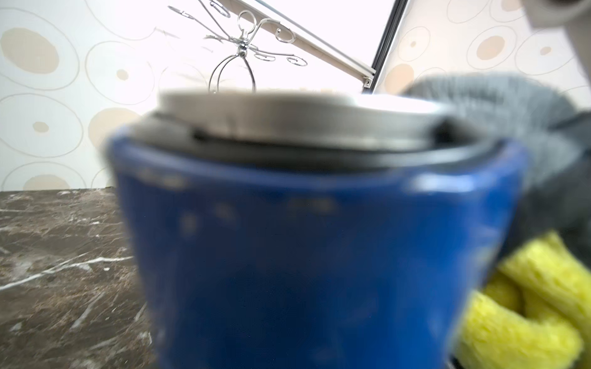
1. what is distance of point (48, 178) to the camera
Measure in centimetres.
Around 39.5 centimetres.
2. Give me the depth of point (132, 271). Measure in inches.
Close to 11.5 inches.
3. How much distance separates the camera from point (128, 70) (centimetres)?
Approximately 40.5 centimetres.
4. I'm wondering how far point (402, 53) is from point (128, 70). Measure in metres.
Roughly 0.834 metres.
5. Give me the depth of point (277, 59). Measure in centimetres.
Estimated at 58.0 centimetres.
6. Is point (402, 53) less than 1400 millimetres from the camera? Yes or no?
Yes.
